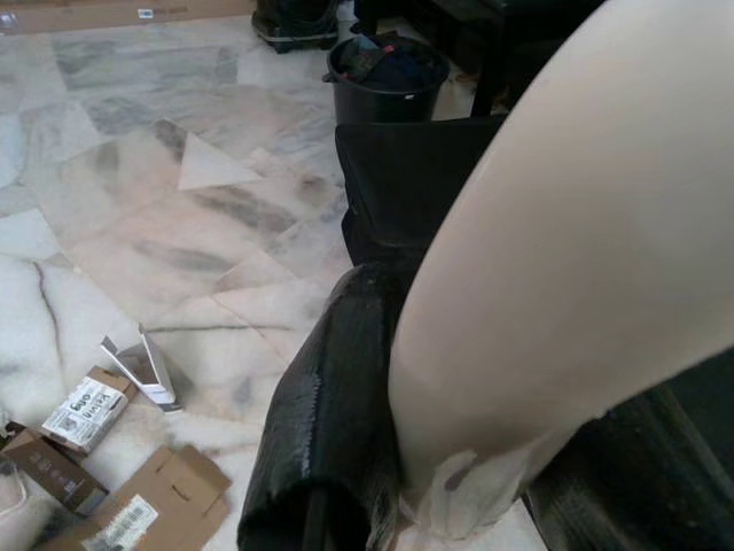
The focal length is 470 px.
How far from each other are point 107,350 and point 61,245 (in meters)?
0.399

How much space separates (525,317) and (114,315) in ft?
3.222

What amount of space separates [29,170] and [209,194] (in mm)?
465

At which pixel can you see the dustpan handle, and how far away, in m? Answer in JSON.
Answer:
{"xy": [574, 264], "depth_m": 0.054}

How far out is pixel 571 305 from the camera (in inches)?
2.19

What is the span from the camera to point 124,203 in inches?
43.13

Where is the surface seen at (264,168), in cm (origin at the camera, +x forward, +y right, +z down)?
(120.1, -26.4, -26.5)

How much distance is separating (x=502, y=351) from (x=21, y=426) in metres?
0.892

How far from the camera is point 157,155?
121.7cm

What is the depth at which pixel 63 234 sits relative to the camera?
102.2 cm

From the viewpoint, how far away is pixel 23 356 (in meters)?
0.835

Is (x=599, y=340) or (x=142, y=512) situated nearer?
(x=599, y=340)

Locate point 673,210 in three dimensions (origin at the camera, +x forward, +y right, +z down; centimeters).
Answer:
(4.8, 3.1, -0.6)

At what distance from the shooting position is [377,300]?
7.9cm

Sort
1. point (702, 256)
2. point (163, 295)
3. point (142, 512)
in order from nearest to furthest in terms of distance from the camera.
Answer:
point (702, 256)
point (142, 512)
point (163, 295)

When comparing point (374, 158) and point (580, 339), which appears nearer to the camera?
point (580, 339)

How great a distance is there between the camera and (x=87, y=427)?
2.372 ft

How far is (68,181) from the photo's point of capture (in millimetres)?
1135
